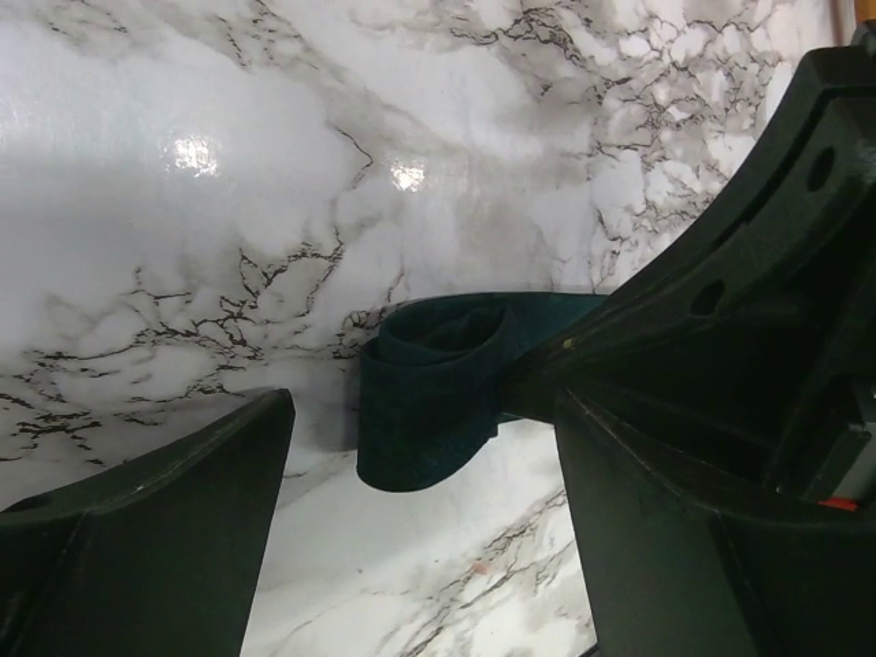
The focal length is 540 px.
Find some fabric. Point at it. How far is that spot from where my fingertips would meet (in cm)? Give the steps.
Where the fingertips would meet: at (418, 402), depth ≈ 14.9 cm
Fabric: at (435, 359), depth ≈ 14.8 cm
Forward = object depth − fingertip depth = 14.8 − 14.9 = -0.1 cm
Right of the fingertips ≈ 0.5 cm
Down from the fingertips ≈ -1.2 cm
Total distance = √(forward² + right² + down²) = √((-0.1)² + 0.5² + (-1.2)²) = 1.3 cm
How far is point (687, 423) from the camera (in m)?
0.15
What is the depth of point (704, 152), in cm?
28.8
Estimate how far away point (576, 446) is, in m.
0.12
